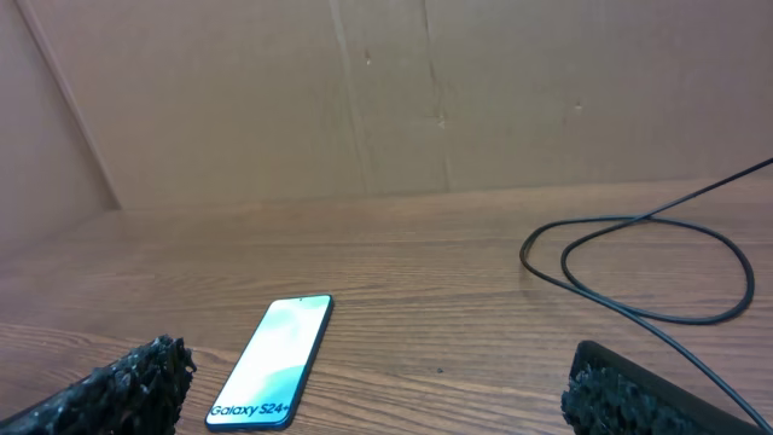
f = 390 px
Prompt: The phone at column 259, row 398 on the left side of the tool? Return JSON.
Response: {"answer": true}

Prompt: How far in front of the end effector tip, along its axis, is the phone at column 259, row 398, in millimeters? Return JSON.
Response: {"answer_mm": 161}

